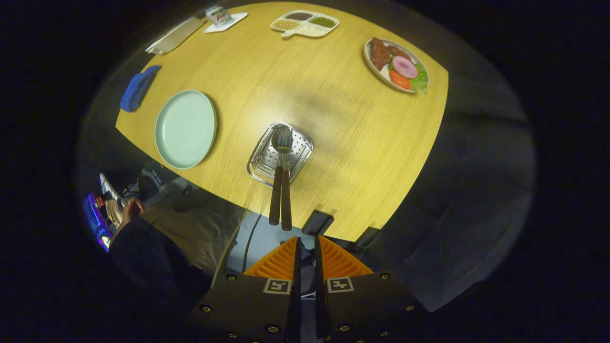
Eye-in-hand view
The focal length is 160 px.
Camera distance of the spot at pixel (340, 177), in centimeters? roughly 34.5 centimeters
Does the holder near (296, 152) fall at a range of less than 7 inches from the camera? no
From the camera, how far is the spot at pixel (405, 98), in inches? roughly 11.1 inches
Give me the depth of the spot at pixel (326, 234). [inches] roughly 15.8 inches
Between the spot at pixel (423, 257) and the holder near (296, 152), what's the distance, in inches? roughly 27.9 inches
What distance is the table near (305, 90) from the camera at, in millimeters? roughly 276 millimeters
